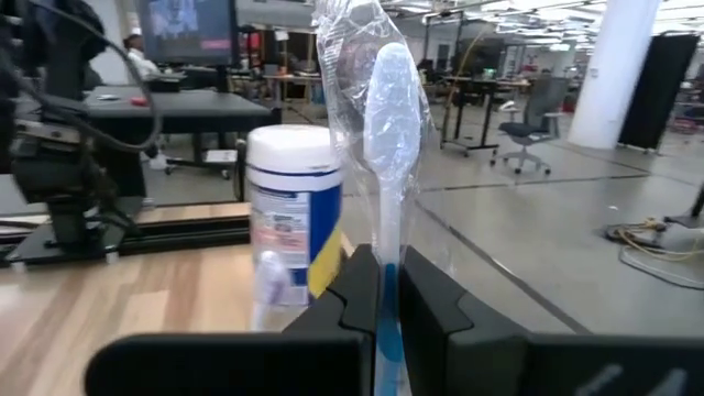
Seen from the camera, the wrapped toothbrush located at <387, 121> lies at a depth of 0.10m.
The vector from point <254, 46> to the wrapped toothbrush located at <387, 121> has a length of 5.35m.
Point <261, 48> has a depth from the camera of 4.89m.
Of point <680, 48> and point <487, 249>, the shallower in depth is point <487, 249>.
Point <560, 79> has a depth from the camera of 4.03m.
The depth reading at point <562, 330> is 1.71m.
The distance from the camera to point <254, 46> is 4.85m.
